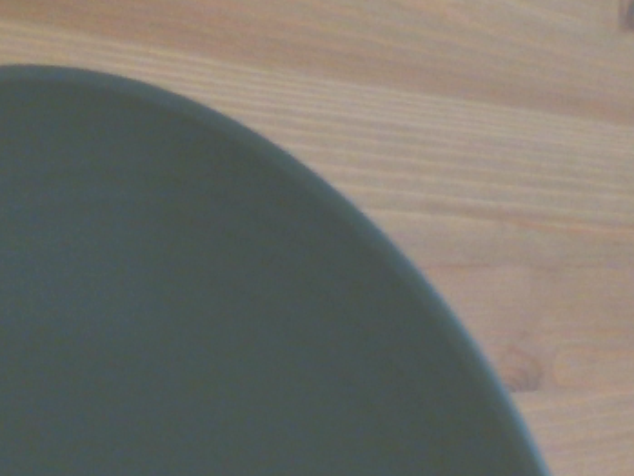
Pixel [415, 238] sits 15in from the camera.
The distance from pixel [425, 19] to pixel [433, 267] is 3in.
Taking depth into account, pixel [564, 180] and pixel [415, 238] are 3in apart.
